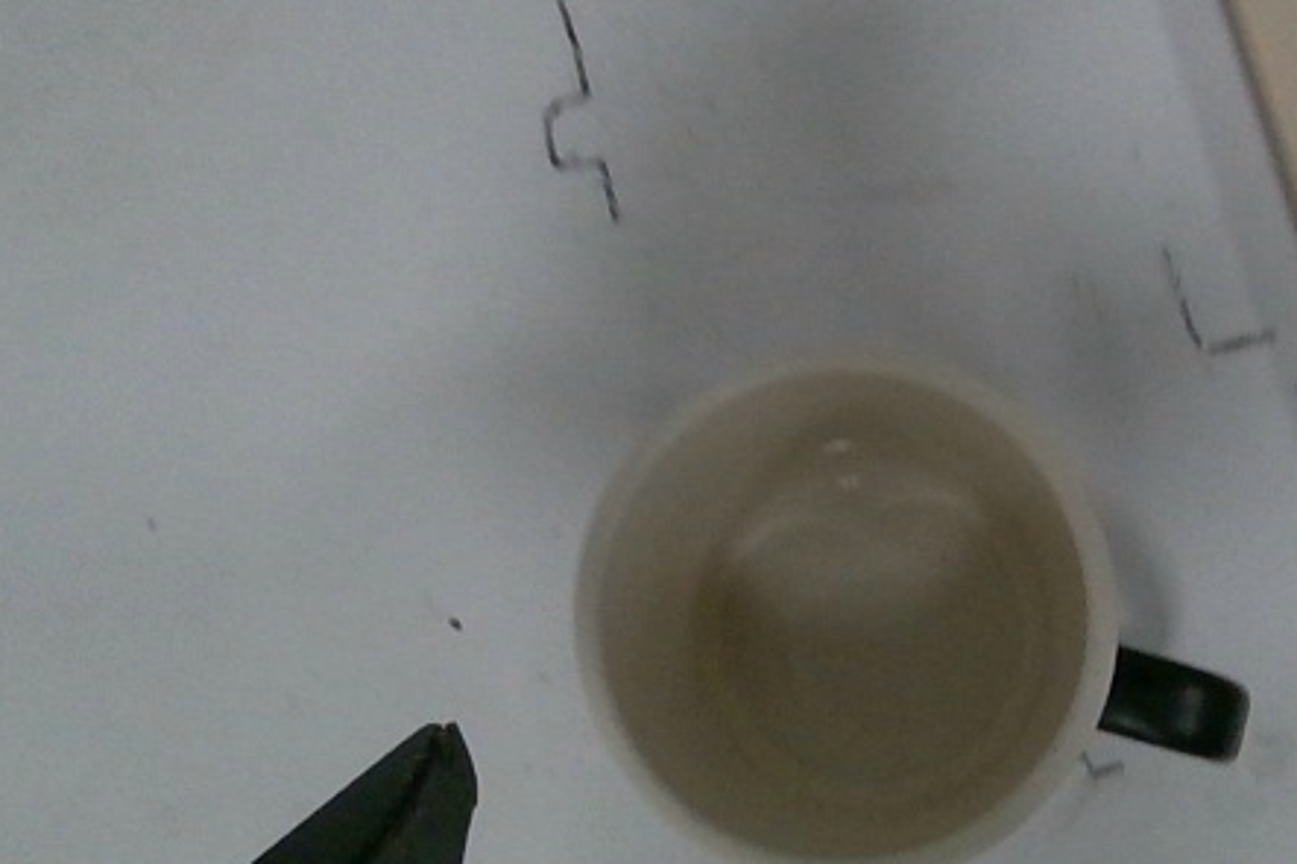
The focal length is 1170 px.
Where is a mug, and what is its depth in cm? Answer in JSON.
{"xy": [853, 654], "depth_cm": 28.3}
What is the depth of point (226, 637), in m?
0.297
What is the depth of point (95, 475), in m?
0.310
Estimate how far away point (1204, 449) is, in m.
0.286
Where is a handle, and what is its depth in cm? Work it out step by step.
Position in the image: (1163, 704)
Endpoints: (1166, 748), (1187, 665)
Span in the image = sqrt((1187 - 1166)^2 + (748 - 665)^2) = 86 px
Real span: about 1.5 cm
Distance from the camera = focal length * real span / span in the image = 1170 * 1.5 / 86 = 20.4 cm
